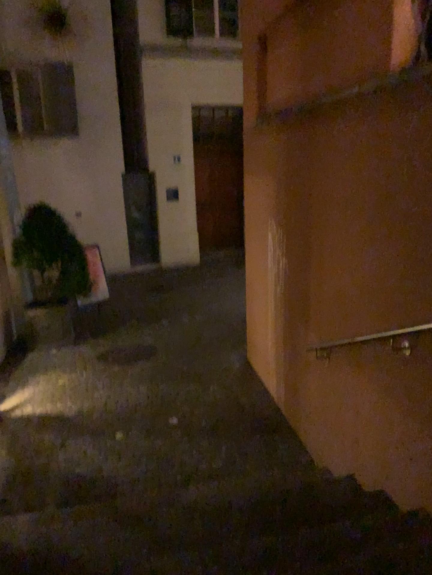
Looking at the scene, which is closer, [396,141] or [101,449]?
[396,141]

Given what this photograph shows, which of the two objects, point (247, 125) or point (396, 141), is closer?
point (396, 141)

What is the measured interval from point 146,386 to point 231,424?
115 cm

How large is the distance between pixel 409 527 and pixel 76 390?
3.58 m

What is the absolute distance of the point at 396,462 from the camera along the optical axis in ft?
7.48

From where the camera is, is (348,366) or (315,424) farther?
(315,424)

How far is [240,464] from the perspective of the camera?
343 cm

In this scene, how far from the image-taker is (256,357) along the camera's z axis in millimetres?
4746

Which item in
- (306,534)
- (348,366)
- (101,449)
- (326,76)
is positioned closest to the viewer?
(306,534)

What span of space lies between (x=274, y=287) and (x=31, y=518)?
2.33 m

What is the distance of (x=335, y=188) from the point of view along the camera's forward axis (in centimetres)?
274

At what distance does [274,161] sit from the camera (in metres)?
3.77

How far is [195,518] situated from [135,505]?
441 millimetres

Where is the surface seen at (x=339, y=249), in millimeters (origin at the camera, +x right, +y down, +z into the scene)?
(714, -183, 2746)

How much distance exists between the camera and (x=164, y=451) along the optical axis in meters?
3.70

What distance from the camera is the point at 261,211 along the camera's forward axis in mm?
4199

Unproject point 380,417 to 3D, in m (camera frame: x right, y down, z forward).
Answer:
(0.83, 0.69, 2.42)

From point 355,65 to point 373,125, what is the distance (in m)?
0.53

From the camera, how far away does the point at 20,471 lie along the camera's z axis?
352 cm

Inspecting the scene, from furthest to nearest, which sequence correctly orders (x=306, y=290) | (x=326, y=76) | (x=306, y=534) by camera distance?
(x=306, y=290), (x=326, y=76), (x=306, y=534)

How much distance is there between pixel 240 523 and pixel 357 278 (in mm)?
1361

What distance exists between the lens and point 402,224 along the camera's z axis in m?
2.11

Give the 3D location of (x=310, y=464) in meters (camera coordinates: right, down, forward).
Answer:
(0.66, 1.27, 3.30)
